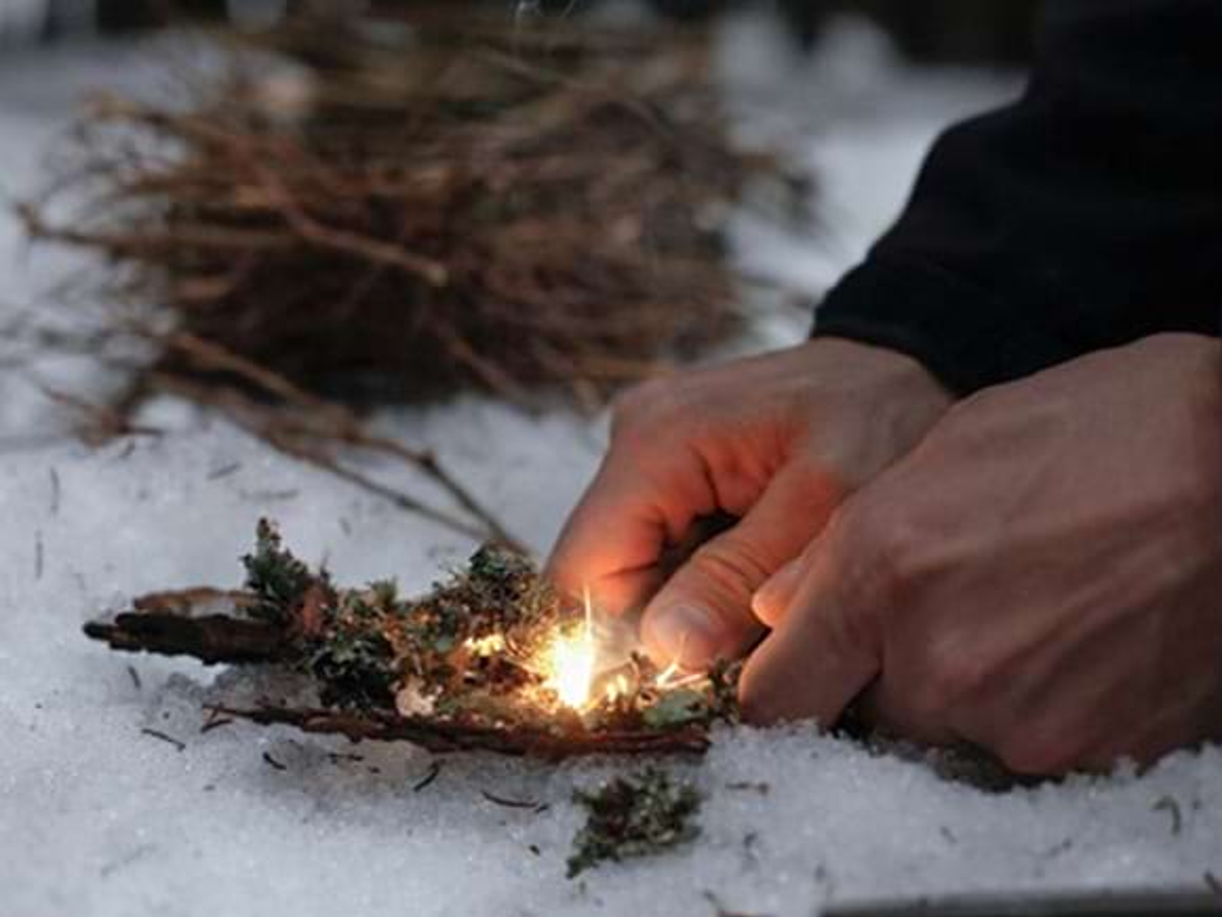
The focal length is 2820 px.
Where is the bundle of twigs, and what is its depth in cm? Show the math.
Pixel: (422, 207)
Endpoints: (24, 213), (789, 182)
Apparent span = sqrt((789 - 24)^2 + (213 - 182)^2) = 766 px
Actual span ≈ 29.3 cm
Distance = focal length * actual span / apparent span = 2820 * 29.3 / 766 = 107.9 cm
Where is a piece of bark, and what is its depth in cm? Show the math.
Pixel: (472, 734)
Endpoints: (211, 709), (708, 747)
Apparent span = sqrt((708 - 211)^2 + (747 - 709)^2) = 498 px
Actual span ≈ 11.3 cm
Distance = focal length * actual span / apparent span = 2820 * 11.3 / 498 = 64.0 cm
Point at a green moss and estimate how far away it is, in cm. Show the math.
Pixel: (633, 818)
Endpoints: (572, 846), (698, 793)
Apparent span = sqrt((698 - 572)^2 + (846 - 793)^2) = 137 px
Actual span ≈ 3.0 cm
Distance = focal length * actual span / apparent span = 2820 * 3.0 / 137 = 61.8 cm
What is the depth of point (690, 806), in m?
0.618
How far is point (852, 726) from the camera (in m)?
0.669
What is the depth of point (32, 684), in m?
0.696
